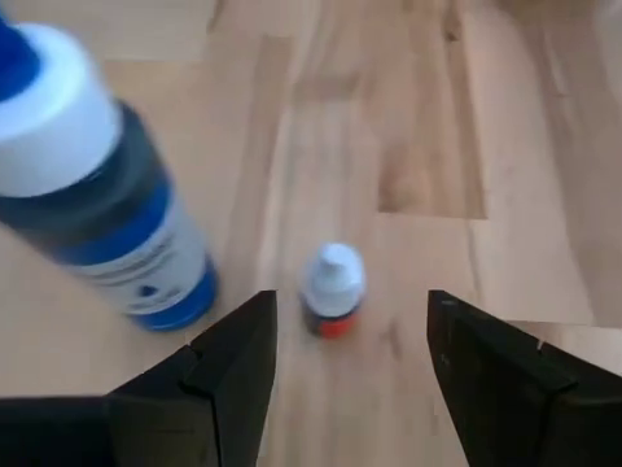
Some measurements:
Query: Assuming x increases rightward, does the blue-labelled bottle seen at [12, 104] have a larger x-coordinate than the image's centre pixel?
Result: No.
Query: Pulled directly away from the camera, would the blue-labelled bottle seen at [12, 104] lead the way ahead of the small bottle seen at [337, 292]?
Result: No.
Query: If a robot mixed up left and right and fetched what it thought was the right one of the blue-labelled bottle seen at [12, 104] and the small bottle seen at [337, 292] in this image, which would it bring, the small bottle seen at [337, 292] or the blue-labelled bottle seen at [12, 104]?
Result: The blue-labelled bottle.
Query: First claim: the small bottle seen at [337, 292] is nearer the camera than the blue-labelled bottle seen at [12, 104]. Second claim: the blue-labelled bottle seen at [12, 104] is nearer the camera than the small bottle seen at [337, 292]. Which is true, the second claim or the first claim?
Result: The second claim.
